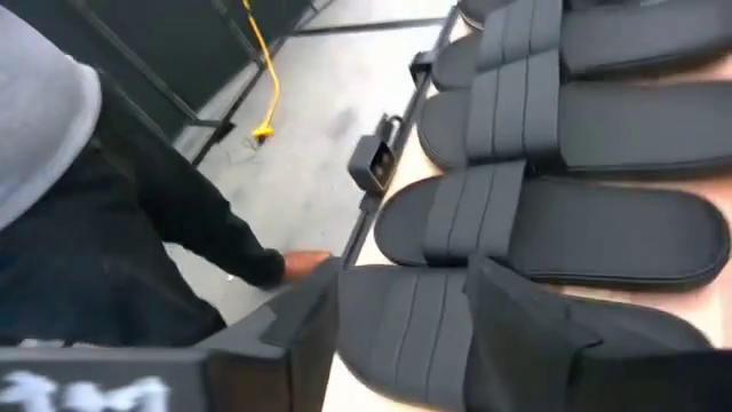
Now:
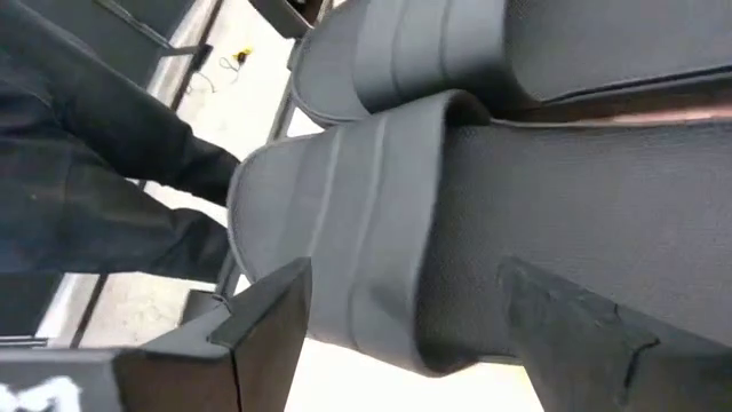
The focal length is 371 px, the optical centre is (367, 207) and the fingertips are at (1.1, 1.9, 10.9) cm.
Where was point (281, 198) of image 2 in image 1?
[372, 309]
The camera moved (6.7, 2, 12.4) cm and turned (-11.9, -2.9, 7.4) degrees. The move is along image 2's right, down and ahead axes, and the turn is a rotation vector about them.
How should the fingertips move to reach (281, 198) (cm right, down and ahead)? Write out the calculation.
Match in image 1: (372, 309)
Lens distortion: small
With the camera's turn undone = (372, 309) rotated by (11.9, 2.9, -7.4) degrees = (398, 227)
Shift in x = 398 - 281 = 117 px
Pixels from centre = 398 - 367 = 31 px
Depth = (focal length * move right - pixels from centre * move ahead) / shift = (371 * 6.7 - 31 * 12.4) / 117 = (2485.7 - 384.4) / 117 = 2101.3 / 117 = 18.0 cm
Right of the camera = (x - centre x) * depth / focal length = (281 - 367) * 18.0 / 371 = -4.2 cm
Down from the camera = (y - centre y) * depth / focal length = (198 - 207) * 18.0 / 371 = -0.4 cm
Offset = (right, down, depth) - fingertips = (-4.2, -0.4, 18.0) - (1.1, 1.9, 10.9) = (-5.3, -2.3, 7.1) cm
Is that point where the fingertips would close? no
